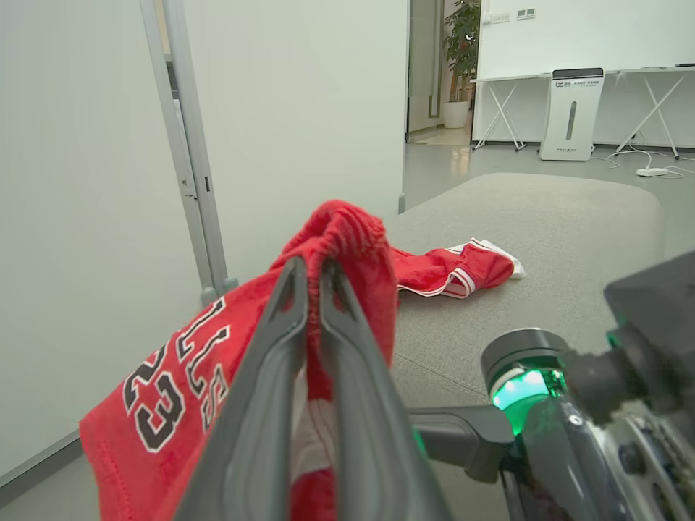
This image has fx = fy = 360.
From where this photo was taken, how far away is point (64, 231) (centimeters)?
55.5 centimeters
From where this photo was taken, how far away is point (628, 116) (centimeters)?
301.0 centimeters
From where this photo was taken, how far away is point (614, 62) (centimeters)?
282.0 centimeters
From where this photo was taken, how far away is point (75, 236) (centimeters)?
57.1 centimeters
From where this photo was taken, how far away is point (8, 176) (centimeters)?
47.3 centimeters
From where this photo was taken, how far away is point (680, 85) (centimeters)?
272.0 centimeters
